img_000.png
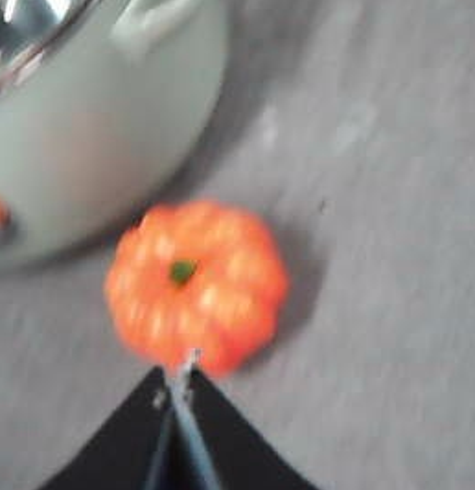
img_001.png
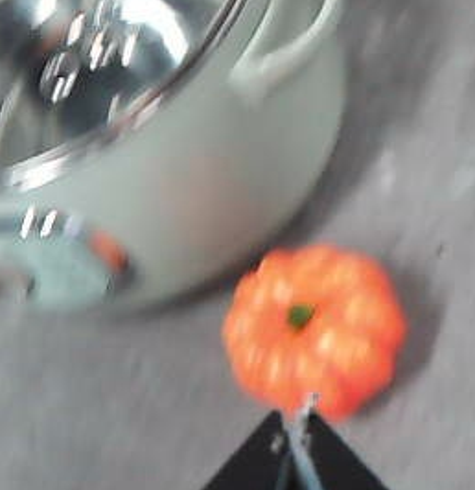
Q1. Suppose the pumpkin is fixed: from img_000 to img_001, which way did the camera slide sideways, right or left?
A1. left

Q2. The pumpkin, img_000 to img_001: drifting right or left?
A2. right

